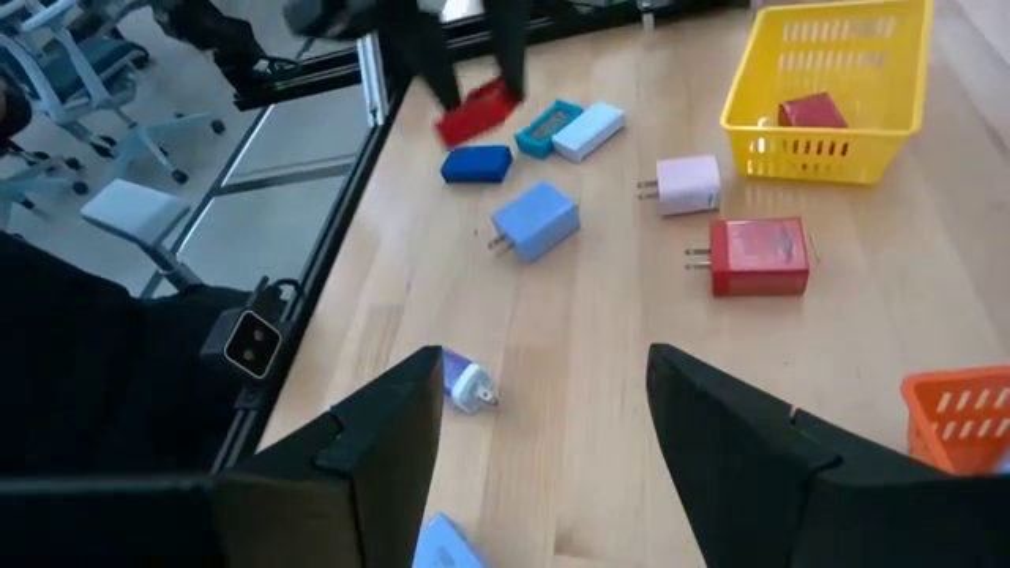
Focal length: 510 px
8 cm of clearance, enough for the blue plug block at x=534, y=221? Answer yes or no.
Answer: yes
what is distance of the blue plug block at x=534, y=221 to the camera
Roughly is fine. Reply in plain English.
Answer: Maybe 39 cm.
